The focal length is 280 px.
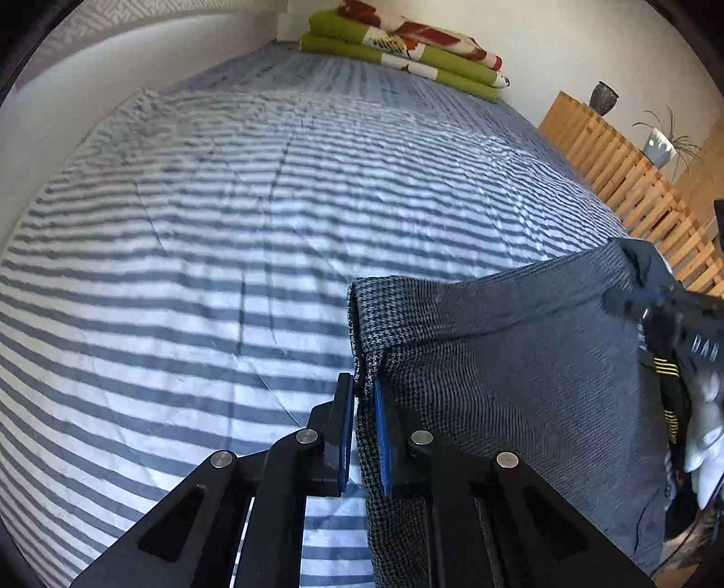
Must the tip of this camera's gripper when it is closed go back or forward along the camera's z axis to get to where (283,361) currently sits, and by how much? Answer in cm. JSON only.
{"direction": "forward", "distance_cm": 5.0}

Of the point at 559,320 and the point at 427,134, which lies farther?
the point at 427,134

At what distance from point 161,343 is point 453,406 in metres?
0.214

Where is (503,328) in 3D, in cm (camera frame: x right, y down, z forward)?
(12.4, 1.6, 22.3)

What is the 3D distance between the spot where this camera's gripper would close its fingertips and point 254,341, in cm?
9.3

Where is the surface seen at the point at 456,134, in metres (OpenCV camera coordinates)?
(0.193, -0.361, 0.469)

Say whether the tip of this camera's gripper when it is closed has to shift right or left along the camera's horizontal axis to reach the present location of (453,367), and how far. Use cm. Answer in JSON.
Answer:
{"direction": "right", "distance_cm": 6.6}

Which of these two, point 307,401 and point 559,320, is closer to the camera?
point 307,401

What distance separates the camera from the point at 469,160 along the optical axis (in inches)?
16.05

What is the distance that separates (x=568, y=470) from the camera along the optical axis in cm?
17.1

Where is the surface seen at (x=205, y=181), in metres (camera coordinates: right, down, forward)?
(-0.180, -0.148, 0.259)

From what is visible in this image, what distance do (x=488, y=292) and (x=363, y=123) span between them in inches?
14.29

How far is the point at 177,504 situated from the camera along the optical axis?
0.157 feet

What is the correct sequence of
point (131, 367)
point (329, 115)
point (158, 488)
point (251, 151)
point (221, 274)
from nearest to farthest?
point (158, 488) < point (131, 367) < point (221, 274) < point (251, 151) < point (329, 115)

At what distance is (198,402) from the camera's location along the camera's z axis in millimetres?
152

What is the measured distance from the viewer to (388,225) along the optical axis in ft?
0.891

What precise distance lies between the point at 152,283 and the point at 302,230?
14.4cm

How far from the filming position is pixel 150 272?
0.190m

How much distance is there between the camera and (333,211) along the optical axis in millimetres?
266

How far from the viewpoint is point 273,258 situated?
222 mm

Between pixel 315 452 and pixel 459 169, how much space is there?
0.432 metres

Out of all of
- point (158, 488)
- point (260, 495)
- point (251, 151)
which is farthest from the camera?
point (251, 151)

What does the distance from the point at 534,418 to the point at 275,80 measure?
2.624ft

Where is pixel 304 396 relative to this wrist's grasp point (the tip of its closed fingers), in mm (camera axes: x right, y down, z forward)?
(-36, 20, 39)

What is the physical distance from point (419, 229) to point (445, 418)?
0.187m

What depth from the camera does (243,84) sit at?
1.488 ft

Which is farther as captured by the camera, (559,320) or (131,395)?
(559,320)
